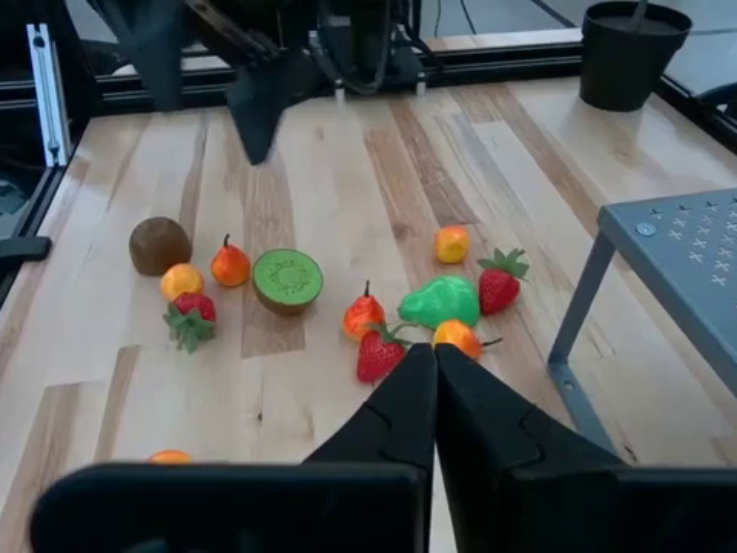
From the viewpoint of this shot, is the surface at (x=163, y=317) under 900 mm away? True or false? True
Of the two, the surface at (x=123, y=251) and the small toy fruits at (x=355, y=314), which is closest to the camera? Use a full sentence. Of the surface at (x=123, y=251) and the small toy fruits at (x=355, y=314), nearest the camera position is the small toy fruits at (x=355, y=314).
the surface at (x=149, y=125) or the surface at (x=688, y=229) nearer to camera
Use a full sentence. Of the surface at (x=149, y=125) and the surface at (x=688, y=229), the shallower in depth is the surface at (x=688, y=229).
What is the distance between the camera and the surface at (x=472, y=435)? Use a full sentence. The range from the camera to the surface at (x=472, y=435) is 70 mm.
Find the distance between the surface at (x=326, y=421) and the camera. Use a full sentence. The image puts the surface at (x=326, y=421) at a depth of 321 mm.
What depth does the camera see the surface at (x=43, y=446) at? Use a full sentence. The scene depth at the surface at (x=43, y=446) is 313 mm.
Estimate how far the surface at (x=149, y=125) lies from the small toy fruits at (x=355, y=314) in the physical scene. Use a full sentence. The small toy fruits at (x=355, y=314) and the surface at (x=149, y=125) are 418 mm apart.
